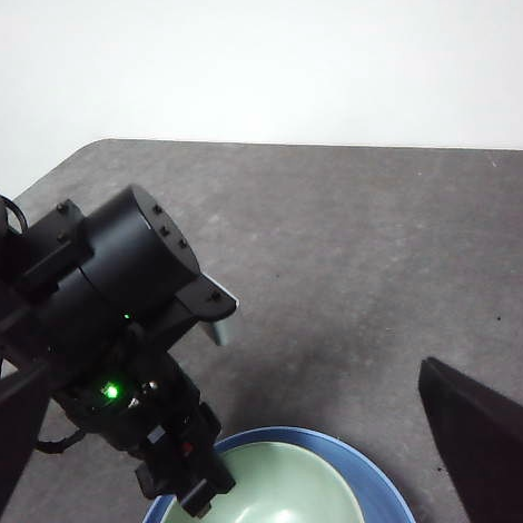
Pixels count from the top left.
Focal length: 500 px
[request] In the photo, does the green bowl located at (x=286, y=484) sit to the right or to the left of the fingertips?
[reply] Right.
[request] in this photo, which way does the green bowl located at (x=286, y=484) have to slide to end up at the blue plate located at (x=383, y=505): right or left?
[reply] Right.
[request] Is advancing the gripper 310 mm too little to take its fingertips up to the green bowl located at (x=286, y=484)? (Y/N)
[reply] N.
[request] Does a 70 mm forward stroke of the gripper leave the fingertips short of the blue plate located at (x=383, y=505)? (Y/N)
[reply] Y.
